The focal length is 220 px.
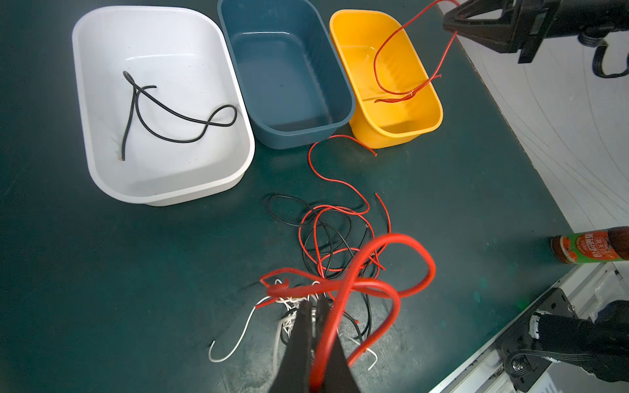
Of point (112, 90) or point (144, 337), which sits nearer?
point (144, 337)

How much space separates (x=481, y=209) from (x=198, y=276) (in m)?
0.502

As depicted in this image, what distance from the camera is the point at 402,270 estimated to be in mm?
348

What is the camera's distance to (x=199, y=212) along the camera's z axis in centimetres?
29.2

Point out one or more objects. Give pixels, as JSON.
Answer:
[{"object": "thin red wire", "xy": [401, 238]}]

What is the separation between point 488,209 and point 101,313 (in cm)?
61.6

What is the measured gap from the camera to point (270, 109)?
365mm

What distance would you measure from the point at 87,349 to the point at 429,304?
1.408ft

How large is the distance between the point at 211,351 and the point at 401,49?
0.550m

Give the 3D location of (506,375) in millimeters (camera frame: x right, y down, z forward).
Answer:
(303, 270, 342)

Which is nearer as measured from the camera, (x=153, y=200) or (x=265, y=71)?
(x=153, y=200)

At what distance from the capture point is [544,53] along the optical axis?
0.493 meters

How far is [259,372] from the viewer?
0.259 metres

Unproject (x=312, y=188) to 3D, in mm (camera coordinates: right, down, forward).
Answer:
(2, -1, 347)

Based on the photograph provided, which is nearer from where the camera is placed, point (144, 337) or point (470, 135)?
point (144, 337)

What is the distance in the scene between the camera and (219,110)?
33.7 cm

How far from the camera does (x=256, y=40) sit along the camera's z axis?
1.306ft

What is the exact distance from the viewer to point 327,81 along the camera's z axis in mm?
385
